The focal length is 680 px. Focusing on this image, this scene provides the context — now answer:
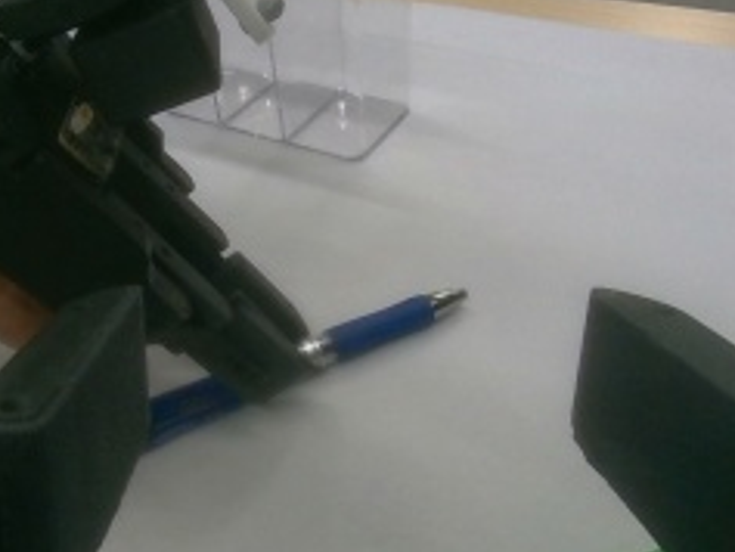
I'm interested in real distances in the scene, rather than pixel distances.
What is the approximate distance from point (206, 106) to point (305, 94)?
0.221ft

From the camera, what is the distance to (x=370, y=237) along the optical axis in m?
0.29

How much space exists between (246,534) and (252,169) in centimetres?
18.7

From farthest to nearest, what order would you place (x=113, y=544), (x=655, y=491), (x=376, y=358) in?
1. (x=376, y=358)
2. (x=113, y=544)
3. (x=655, y=491)

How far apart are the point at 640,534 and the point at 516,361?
0.218 feet

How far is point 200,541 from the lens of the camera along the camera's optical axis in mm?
191

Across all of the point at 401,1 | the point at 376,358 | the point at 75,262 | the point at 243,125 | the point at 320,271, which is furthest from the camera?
the point at 243,125

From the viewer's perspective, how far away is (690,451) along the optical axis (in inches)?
3.08

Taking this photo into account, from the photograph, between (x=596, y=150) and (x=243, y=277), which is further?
(x=596, y=150)

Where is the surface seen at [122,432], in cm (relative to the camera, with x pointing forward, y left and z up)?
(8.1, 3.0, -1.9)

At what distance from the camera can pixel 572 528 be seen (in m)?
0.19

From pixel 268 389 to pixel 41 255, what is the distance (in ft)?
0.29

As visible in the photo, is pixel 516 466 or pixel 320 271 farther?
pixel 320 271

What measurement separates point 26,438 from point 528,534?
162mm

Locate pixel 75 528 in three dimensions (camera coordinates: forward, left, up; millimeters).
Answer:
(68, 31, -27)

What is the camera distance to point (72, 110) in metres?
0.15

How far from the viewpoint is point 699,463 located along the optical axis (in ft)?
0.25

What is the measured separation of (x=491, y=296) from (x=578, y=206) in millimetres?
68

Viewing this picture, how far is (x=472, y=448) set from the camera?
21.3 centimetres

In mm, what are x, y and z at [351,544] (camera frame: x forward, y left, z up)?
(191, 5, -76)

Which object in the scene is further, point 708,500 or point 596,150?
point 596,150

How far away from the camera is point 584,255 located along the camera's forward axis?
276 mm

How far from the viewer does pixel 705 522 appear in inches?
2.99
